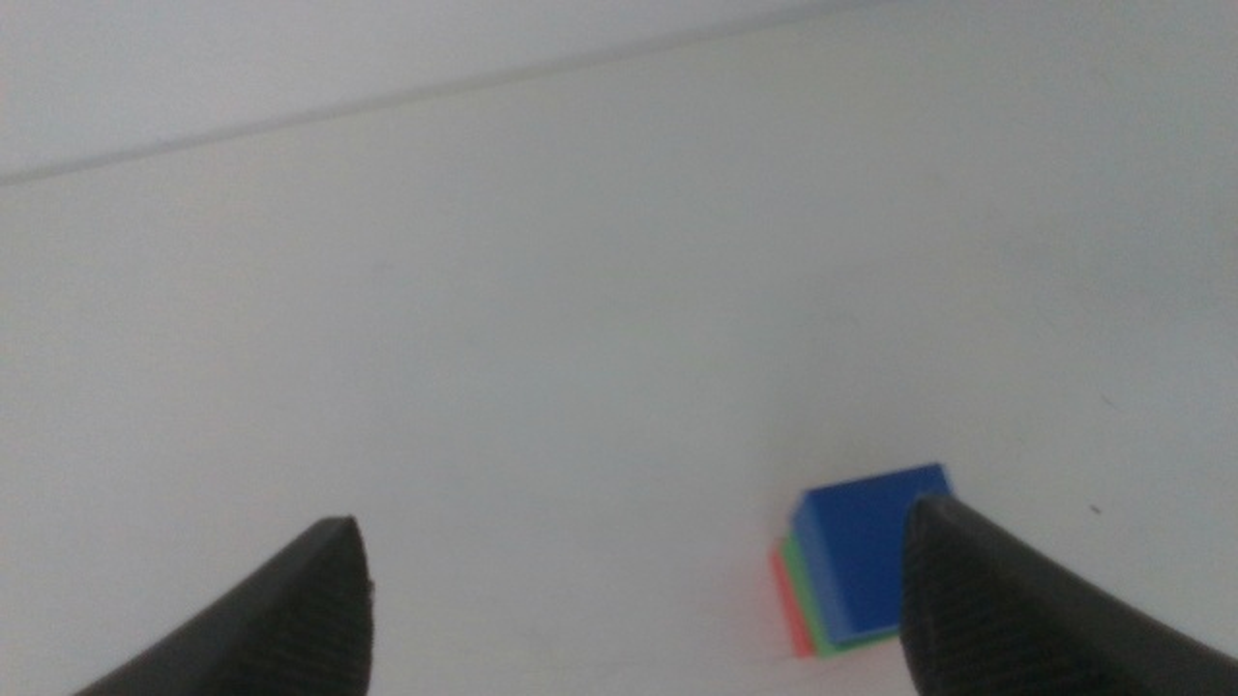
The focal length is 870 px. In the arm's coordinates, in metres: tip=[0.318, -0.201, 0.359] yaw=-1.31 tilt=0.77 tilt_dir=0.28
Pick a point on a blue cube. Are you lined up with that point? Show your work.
Blue cube: at (871, 551)
Going straight down, the gripper lands at: (652, 681)
Offset right in the picture: about 0.078 m
Offset up in the picture: about 0.034 m
Picture right, in the arm's axes = (cos(yaw), sin(yaw)) = (cos(-1.31), sin(-1.31)) = (0.258, -0.966)
Picture up, in the arm's axes = (-sin(yaw), cos(yaw)) = (0.966, 0.258)
Move = offset right * picture right + offset up * picture up = 0.078 * (0.258, -0.966) + 0.034 * (0.966, 0.258) = (0.053, -0.067) m
Goal = tip + move = (0.318, -0.201) + (0.053, -0.067) = (0.371, -0.268) m
Distance to move = sqrt(0.053^2 + (-0.067)^2) = 0.085 m
Lined up (within 0.02 m)? 0.085 >= 0.02, so no
